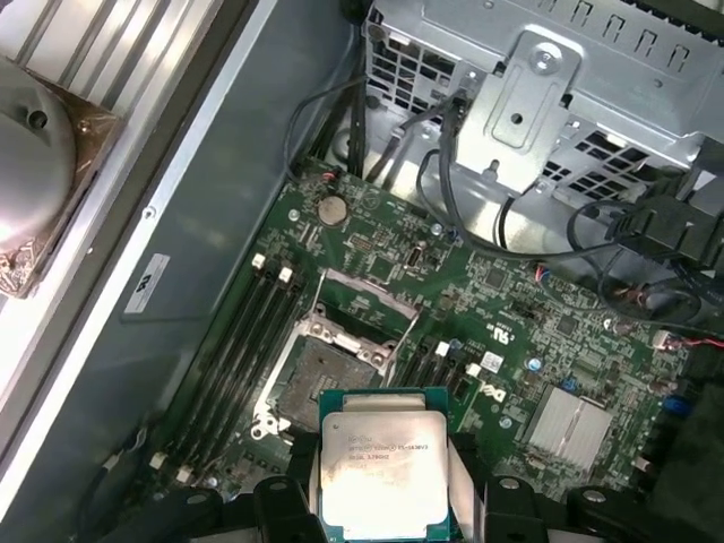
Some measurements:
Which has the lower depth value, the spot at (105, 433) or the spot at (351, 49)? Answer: That's the spot at (105, 433).
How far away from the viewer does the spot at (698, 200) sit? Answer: I'd estimate 238 millimetres.
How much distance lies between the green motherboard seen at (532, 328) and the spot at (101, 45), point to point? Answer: Roughly 395 millimetres.
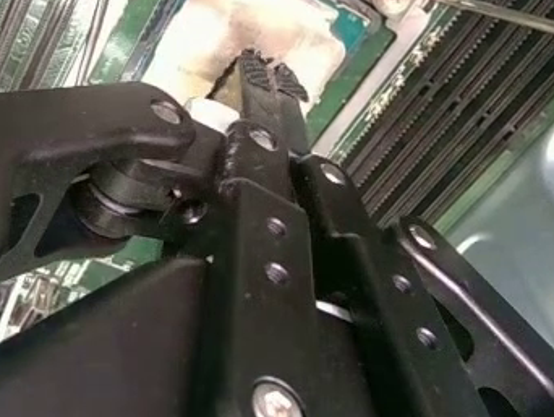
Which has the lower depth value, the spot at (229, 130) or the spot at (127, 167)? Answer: That's the spot at (127, 167).
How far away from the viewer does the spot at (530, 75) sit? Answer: I'd estimate 180 millimetres.
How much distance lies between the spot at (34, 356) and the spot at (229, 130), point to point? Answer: Roughly 70 millimetres.
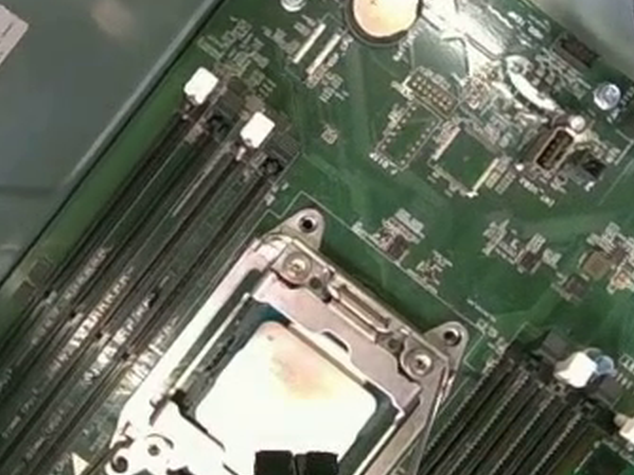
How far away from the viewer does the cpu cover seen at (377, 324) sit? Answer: I'd estimate 228 millimetres.
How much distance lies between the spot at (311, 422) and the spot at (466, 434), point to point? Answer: Roughly 47 millimetres.
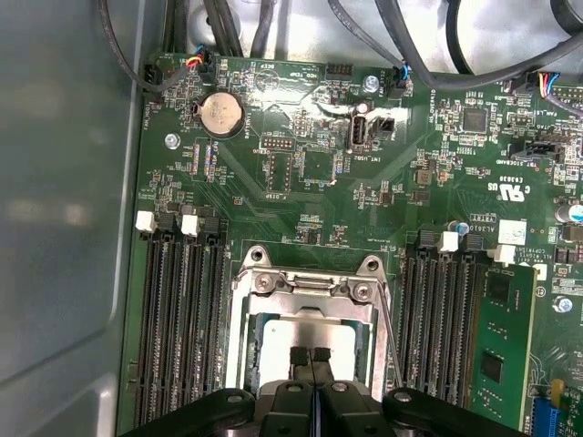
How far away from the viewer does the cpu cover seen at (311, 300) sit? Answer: I'd estimate 168 millimetres.
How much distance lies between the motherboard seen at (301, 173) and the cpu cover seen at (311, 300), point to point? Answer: Roughly 61 millimetres.
